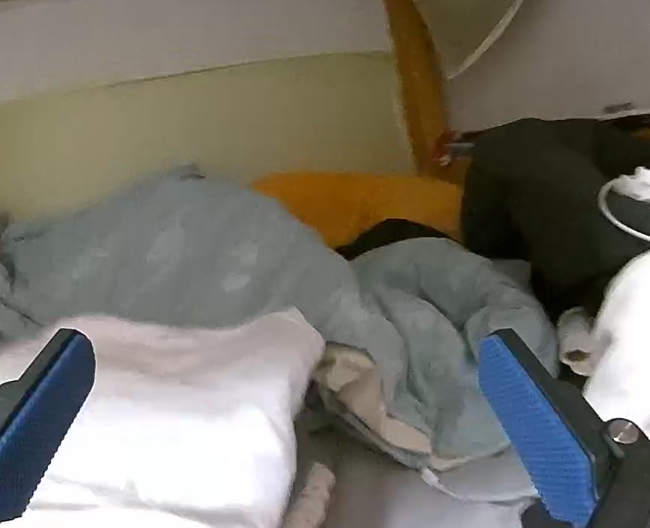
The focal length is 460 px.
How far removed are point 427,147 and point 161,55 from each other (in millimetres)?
679

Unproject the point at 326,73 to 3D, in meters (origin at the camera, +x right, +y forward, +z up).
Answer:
(0.007, 1.059, 0.464)

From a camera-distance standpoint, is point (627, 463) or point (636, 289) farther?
point (636, 289)

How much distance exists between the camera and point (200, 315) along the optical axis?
547mm

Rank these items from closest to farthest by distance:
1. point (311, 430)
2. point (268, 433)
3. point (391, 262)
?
point (268, 433)
point (311, 430)
point (391, 262)

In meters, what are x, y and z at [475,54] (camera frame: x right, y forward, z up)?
(0.306, 0.810, 0.403)

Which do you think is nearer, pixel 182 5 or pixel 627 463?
pixel 627 463

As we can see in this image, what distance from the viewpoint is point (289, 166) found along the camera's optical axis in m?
1.052

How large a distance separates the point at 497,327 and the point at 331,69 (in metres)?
0.854

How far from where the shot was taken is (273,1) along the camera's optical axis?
99.5cm

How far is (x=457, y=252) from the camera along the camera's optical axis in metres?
0.539

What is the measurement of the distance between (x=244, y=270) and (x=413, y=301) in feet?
0.712

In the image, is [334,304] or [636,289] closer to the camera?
[636,289]

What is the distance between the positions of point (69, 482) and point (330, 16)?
1143 mm

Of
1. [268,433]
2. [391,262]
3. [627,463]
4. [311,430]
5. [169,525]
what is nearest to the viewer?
[627,463]

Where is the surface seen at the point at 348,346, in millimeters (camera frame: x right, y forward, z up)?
(21, 393, -71)

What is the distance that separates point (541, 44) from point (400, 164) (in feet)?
1.682

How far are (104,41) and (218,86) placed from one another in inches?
11.74

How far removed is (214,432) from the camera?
194mm

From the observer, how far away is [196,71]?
3.163 ft

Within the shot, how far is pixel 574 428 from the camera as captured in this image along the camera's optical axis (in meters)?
0.071

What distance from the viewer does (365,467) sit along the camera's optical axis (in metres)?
0.368

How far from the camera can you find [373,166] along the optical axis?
111.9cm
